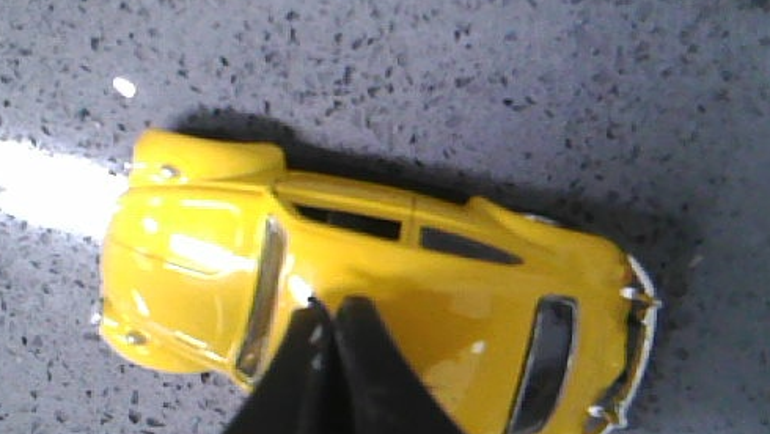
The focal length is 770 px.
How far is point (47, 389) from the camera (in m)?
0.173
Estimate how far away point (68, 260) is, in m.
0.170
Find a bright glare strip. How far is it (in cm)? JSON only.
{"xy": [66, 194], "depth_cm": 16.8}
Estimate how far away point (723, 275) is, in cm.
15.9
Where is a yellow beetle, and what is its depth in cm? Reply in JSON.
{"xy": [520, 316], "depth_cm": 13.1}
